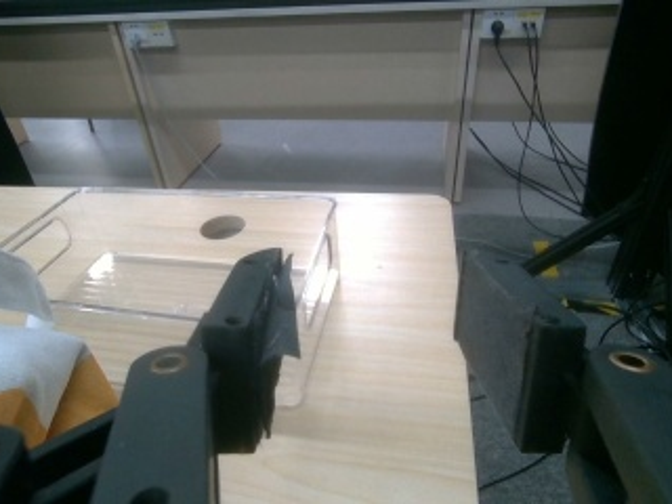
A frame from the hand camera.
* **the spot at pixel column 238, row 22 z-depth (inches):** 57.7
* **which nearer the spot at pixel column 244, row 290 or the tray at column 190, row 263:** spot at pixel column 244, row 290
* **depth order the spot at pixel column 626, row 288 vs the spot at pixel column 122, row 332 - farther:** spot at pixel column 626, row 288
